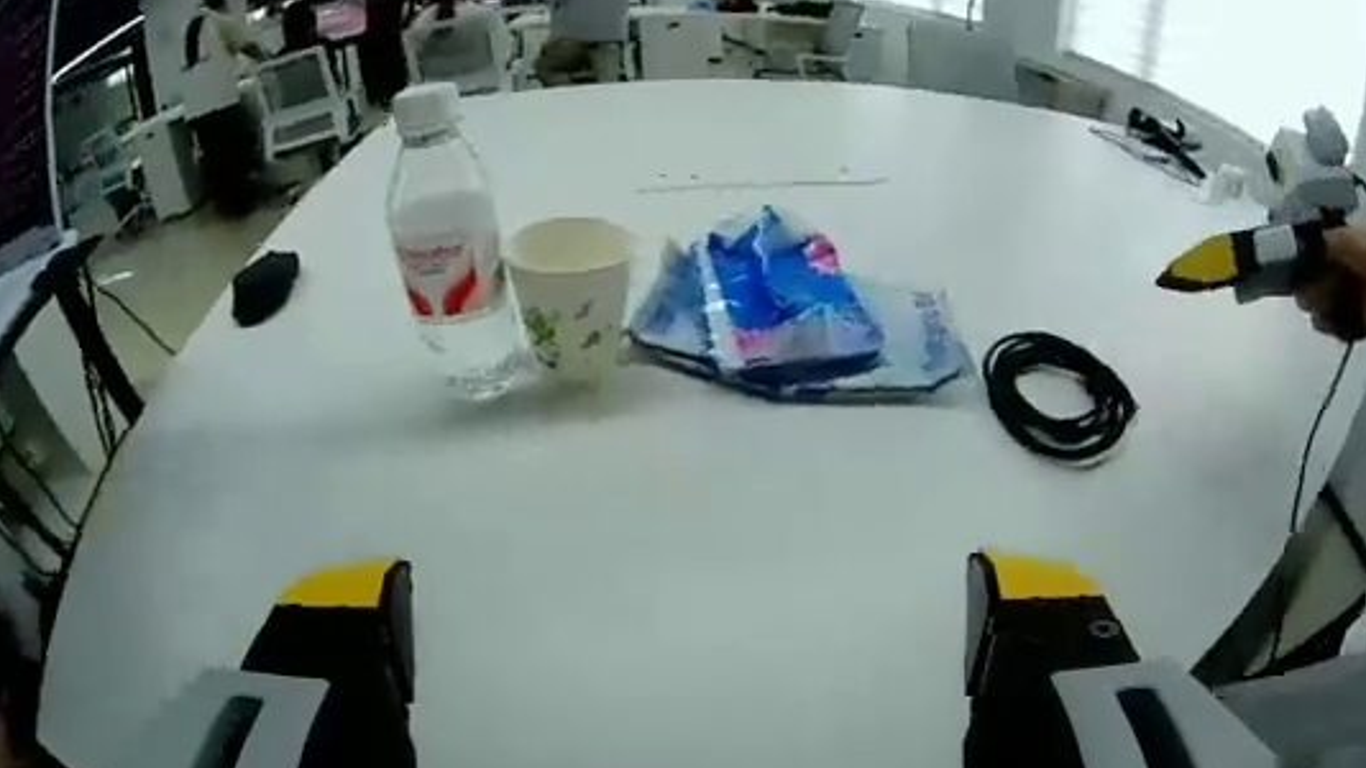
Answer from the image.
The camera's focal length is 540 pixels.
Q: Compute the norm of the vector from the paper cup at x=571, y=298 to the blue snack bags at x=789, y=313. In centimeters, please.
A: 13.0 centimeters.
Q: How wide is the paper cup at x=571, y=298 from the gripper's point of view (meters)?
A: 0.059 meters.
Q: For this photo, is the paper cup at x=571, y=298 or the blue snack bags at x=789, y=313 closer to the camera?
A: The paper cup.
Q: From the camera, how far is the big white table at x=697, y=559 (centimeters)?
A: 22.7 centimeters.
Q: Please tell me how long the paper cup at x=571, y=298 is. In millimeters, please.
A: 92 millimeters.
